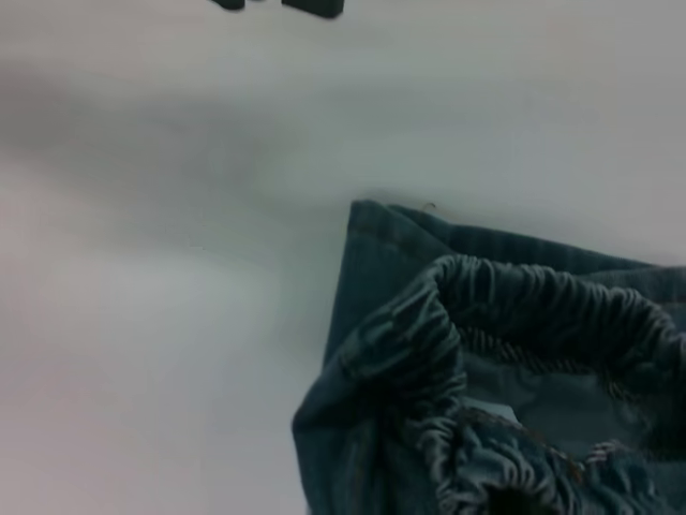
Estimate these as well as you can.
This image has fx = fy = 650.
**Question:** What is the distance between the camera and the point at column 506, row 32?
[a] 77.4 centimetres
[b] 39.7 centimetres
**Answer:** b

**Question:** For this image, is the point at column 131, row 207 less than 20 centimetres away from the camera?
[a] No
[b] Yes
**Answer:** a

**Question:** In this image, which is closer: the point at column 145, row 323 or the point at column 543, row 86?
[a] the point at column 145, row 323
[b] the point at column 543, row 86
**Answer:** a

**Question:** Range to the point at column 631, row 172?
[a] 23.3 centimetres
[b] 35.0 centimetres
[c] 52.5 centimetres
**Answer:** b

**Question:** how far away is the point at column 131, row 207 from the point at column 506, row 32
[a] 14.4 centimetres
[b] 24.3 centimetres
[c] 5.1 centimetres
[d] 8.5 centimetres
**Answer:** b

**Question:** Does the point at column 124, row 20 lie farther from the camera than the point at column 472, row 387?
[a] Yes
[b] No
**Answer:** a

